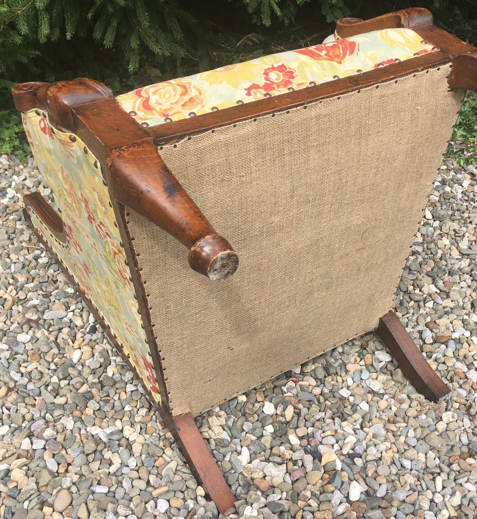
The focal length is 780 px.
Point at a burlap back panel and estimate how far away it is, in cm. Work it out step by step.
Location: (295, 234)
Endpoints: (165, 374), (448, 65)
Size in pixels = √((448 − 165)² + (374 − 65)²) = 419 px
Physical size ≈ 69.9 cm
Distance = focal length × physical size / size in pixels = 780 × 69.9 / 419 = 130.1 cm
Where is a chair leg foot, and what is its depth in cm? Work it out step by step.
Location: (202, 461)
Endpoints: (176, 416), (228, 508)
Size in pixels = √((228 − 176)² + (508 − 416)²) = 106 px
Physical size ≈ 19.8 cm
Distance = focal length × physical size / size in pixels = 780 × 19.8 / 106 = 145.7 cm
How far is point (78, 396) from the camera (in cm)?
165.5
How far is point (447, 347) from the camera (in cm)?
176.2
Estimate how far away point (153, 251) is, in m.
1.153
